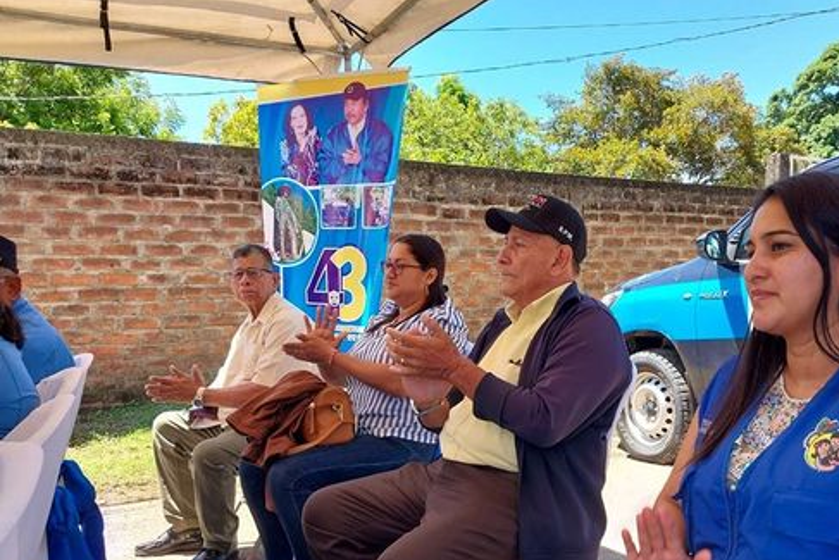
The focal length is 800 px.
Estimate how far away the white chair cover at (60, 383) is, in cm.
254.1
